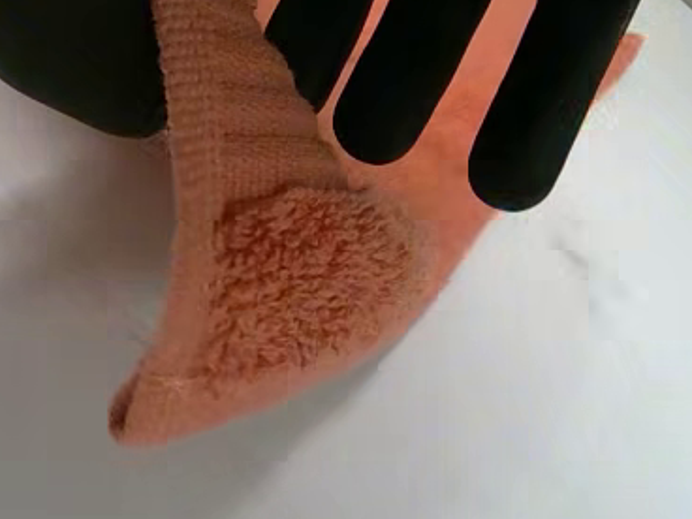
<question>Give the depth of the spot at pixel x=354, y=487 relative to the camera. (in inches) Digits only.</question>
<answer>7</answer>
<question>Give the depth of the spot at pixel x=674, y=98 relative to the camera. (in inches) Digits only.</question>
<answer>17</answer>
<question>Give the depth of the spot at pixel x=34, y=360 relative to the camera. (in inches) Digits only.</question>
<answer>6</answer>
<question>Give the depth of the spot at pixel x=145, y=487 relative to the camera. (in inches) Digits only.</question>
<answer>6</answer>
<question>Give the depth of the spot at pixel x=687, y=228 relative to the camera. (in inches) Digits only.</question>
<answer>13</answer>
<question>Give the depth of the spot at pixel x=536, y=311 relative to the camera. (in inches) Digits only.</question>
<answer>10</answer>
